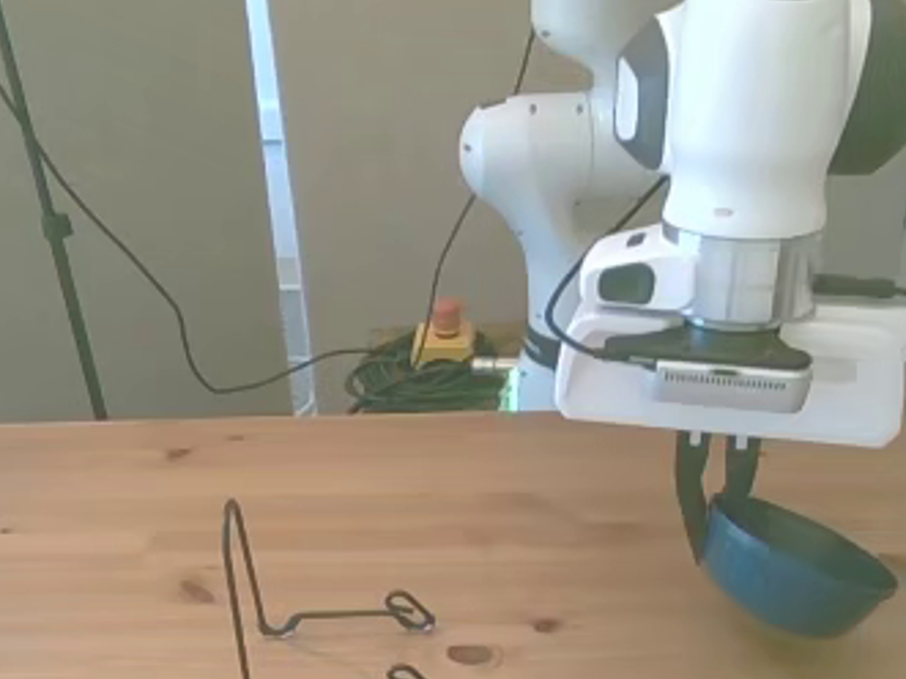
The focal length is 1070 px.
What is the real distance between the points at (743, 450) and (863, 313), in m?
0.10
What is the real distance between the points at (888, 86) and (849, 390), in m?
0.17
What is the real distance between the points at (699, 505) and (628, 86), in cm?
25.1
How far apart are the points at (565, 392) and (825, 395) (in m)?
0.15
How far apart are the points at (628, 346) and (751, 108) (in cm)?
15.2
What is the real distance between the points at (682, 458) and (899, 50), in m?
0.25
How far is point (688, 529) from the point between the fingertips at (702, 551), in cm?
2.6
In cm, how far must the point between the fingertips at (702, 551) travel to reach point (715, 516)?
3.6
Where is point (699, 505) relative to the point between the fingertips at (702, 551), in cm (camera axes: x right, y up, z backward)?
-0.9, 3.0, 2.8
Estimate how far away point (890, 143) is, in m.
0.61
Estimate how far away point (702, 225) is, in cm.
56.0
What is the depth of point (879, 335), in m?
0.58
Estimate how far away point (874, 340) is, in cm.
58.3
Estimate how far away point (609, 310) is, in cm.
60.5
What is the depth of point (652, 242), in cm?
60.5
